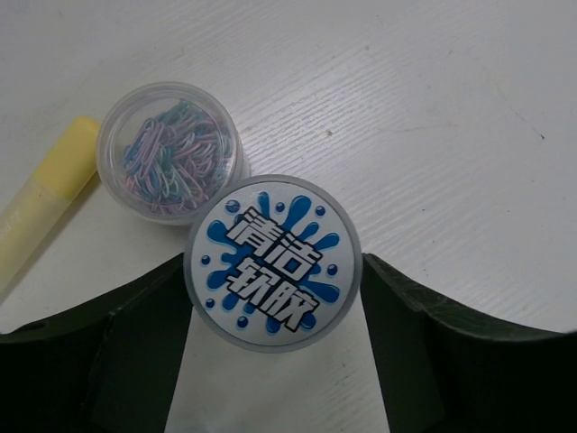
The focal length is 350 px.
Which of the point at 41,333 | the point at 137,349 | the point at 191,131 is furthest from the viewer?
the point at 191,131

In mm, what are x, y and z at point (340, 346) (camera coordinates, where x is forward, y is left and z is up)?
(189, -27, -67)

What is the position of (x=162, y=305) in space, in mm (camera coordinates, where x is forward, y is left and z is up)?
(111, 41, -27)

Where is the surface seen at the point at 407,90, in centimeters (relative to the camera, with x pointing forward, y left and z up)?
(20.0, -6.7, 7.5)

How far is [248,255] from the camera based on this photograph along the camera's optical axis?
0.407ft

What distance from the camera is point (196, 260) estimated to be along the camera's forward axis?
123 mm

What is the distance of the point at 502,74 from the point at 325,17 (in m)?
0.108

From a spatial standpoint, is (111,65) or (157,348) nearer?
(157,348)

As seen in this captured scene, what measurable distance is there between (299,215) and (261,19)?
138mm

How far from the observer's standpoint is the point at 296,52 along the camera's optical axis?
200 millimetres

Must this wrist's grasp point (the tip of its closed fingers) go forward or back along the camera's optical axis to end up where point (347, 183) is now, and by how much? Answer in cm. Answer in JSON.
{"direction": "forward", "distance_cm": 4.6}

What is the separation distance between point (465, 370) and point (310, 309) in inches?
2.65

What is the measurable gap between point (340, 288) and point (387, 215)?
3.29 inches

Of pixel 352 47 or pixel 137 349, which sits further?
pixel 352 47

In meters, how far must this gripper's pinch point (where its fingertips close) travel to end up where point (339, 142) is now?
0.084

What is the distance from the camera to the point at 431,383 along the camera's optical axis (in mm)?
76

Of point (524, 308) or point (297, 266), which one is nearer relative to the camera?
point (297, 266)

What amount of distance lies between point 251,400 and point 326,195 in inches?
4.91

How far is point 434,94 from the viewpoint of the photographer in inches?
7.89

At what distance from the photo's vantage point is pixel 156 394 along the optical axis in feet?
0.347

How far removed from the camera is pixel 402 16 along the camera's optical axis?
203mm

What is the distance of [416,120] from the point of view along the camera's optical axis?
0.199 m

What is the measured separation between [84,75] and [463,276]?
23.9 centimetres

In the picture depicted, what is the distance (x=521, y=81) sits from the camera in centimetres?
20.3

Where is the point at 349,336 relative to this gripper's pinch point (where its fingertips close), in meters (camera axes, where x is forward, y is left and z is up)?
(0.041, -0.037, -0.045)

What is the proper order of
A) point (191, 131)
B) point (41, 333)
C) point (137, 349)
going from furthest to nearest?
1. point (191, 131)
2. point (137, 349)
3. point (41, 333)

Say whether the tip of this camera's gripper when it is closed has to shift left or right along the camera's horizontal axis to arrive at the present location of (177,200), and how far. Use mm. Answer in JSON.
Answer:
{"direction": "left", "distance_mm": 42}
